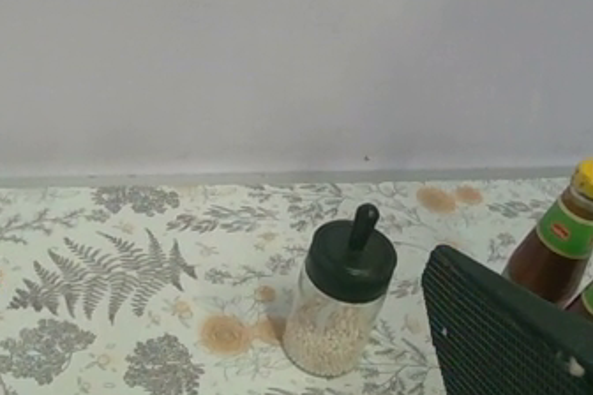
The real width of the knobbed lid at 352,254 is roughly 65 millimeters.
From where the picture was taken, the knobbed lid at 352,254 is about 532 millimeters away.
